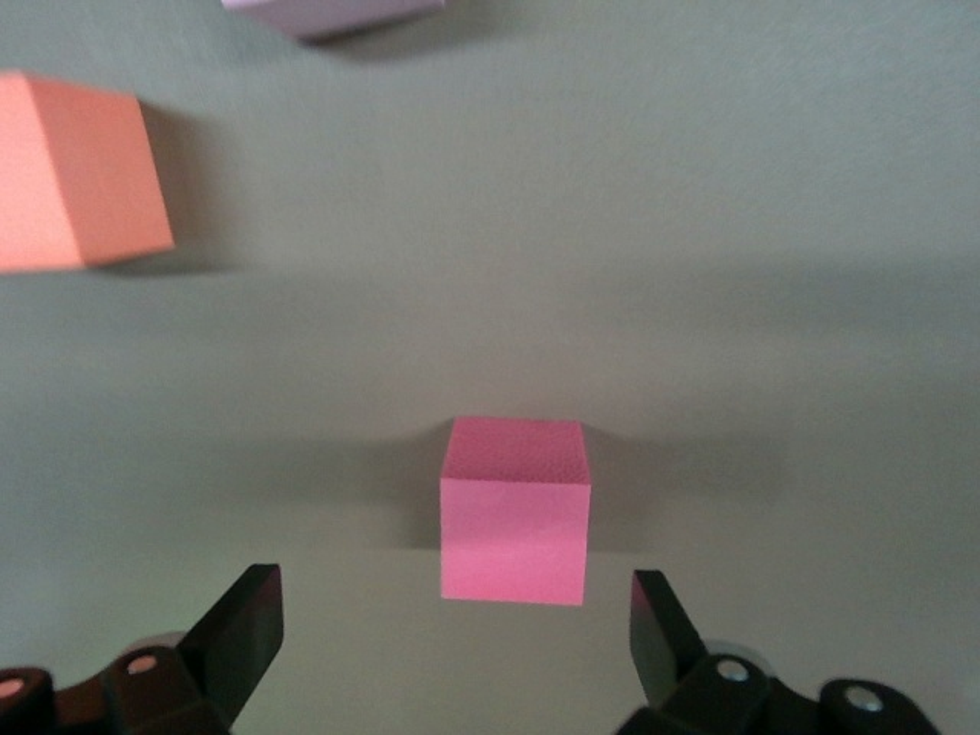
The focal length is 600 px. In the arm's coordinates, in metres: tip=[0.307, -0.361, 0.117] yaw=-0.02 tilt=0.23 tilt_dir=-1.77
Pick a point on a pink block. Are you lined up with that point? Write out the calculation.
Pink block: pixel (516, 510)
Going straight down, the gripper lands at: (475, 478)
Error right in the image ≈ 0.016 m
Error up in the image ≈ -0.013 m
Image right, in the arm's axes = (cos(yaw), sin(yaw)) = (cos(-0.02), sin(-0.02)) = (1.000, -0.020)
Image up, in the arm's axes = (-sin(yaw), cos(yaw)) = (0.020, 1.000)
Move = error right × image right + error up × image up = 0.016 × (1.000, -0.020) + (-0.013) × (0.020, 1.000) = (0.016, -0.013) m
Goal = tip + move = (0.307, -0.361) + (0.016, -0.013) = (0.323, -0.374) m
Distance to move = √(0.016² + (-0.013)²) = 0.021 m
Lined up (within 0.02 m)? 0.021 ≥ 0.02, so no
